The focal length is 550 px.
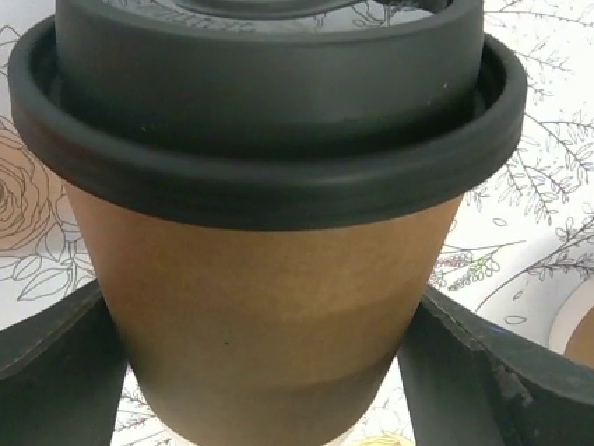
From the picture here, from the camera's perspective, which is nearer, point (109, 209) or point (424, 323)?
point (109, 209)

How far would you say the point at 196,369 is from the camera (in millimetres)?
106

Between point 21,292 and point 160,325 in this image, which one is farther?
point 21,292

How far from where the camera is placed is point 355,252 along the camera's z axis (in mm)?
86

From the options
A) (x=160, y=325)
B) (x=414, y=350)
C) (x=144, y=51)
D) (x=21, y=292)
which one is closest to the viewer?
(x=144, y=51)

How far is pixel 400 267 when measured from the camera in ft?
0.317

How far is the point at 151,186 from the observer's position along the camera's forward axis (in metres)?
0.076

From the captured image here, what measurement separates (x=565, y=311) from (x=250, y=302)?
0.162 meters

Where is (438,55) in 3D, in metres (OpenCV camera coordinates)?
(0.021, -0.025, 0.081)

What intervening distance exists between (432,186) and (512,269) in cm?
13.1

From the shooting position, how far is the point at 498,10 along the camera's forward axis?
6.01 inches

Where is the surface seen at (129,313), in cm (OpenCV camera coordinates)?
(-3.2, 1.8, 10.4)

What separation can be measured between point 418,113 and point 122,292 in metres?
0.061

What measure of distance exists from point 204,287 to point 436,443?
5.8cm

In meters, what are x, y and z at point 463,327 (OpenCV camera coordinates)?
(0.031, 0.019, 0.102)

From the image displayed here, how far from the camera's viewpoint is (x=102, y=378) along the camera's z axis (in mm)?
117

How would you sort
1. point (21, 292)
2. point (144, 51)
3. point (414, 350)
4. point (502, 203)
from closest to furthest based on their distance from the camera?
1. point (144, 51)
2. point (414, 350)
3. point (21, 292)
4. point (502, 203)

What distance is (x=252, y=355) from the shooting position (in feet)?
0.329

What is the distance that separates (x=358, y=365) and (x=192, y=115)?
0.208 ft

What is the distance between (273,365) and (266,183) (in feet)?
0.140

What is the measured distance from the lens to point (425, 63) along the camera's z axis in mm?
80

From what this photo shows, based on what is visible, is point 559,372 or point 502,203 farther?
point 502,203

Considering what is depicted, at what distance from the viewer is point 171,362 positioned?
0.108 metres
